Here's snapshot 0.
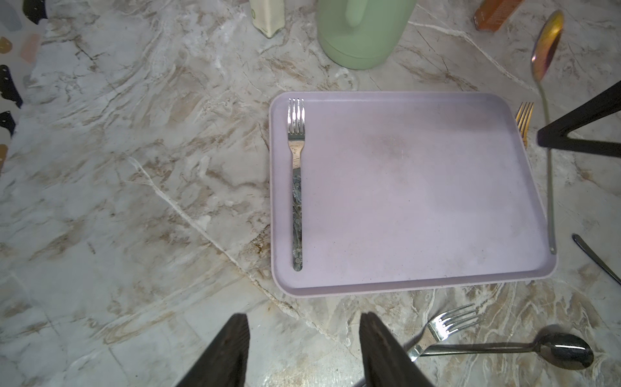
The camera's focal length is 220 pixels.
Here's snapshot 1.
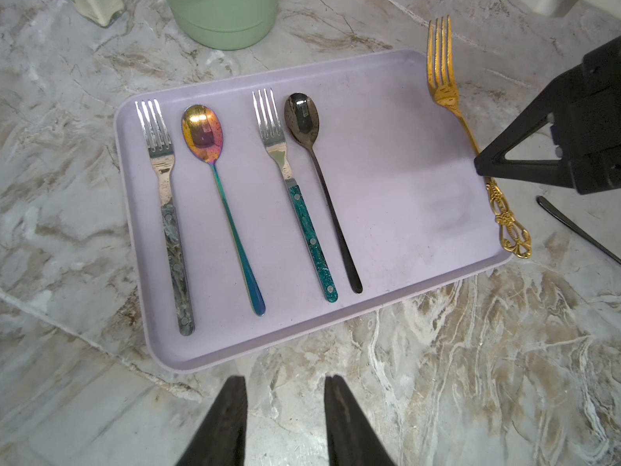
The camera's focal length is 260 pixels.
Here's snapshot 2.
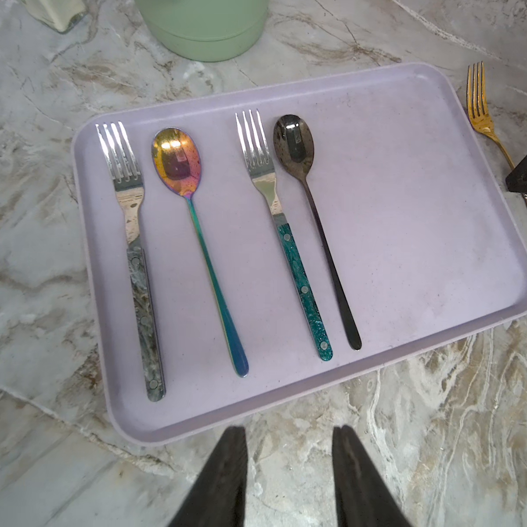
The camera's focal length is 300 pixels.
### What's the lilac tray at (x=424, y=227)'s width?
approx. 27.1 centimeters

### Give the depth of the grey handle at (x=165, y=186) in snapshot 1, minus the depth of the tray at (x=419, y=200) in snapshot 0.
-4.2 centimeters

